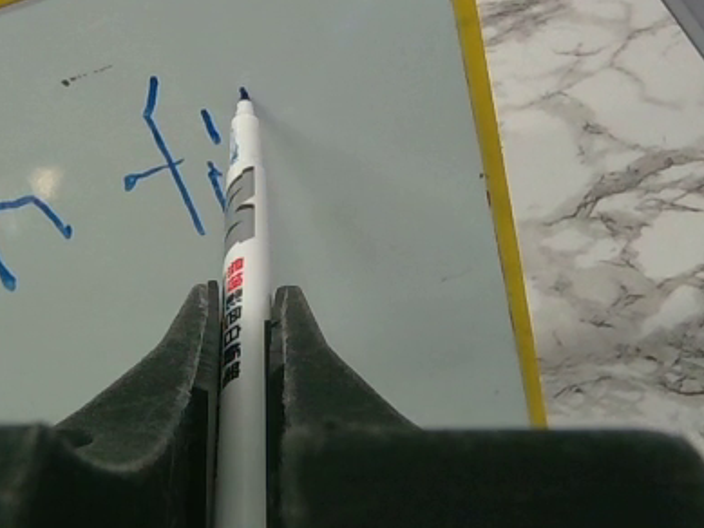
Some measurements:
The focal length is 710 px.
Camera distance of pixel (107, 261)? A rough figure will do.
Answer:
22 cm
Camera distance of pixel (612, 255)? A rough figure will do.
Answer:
41 cm
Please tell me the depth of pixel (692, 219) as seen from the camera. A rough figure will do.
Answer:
42 cm
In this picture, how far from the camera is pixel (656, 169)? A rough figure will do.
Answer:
44 cm
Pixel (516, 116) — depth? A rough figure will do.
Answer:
48 cm
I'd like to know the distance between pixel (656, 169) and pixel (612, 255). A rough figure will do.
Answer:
7 cm
